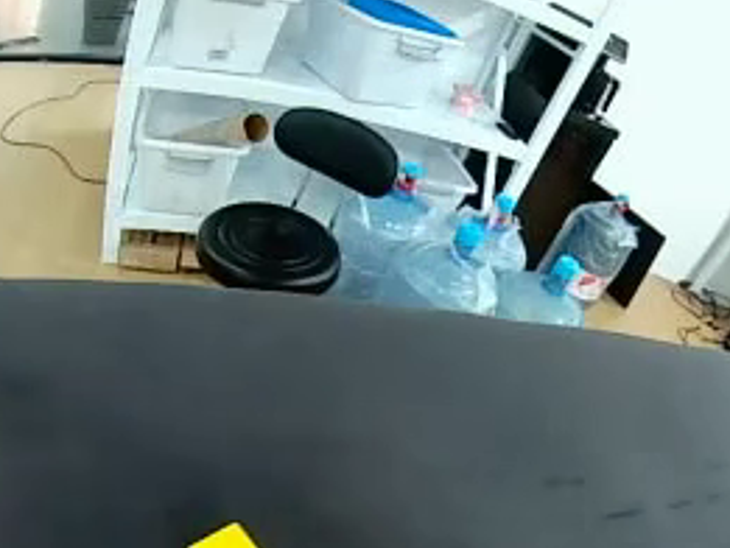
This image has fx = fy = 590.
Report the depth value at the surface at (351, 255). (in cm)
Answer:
149.5 cm
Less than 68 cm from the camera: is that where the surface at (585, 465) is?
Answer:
yes
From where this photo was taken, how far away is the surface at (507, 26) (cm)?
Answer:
187.3 cm
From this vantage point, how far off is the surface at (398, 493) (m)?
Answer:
0.338 m
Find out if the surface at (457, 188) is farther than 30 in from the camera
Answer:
yes
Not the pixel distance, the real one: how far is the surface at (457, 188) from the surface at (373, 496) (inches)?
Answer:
57.8 in
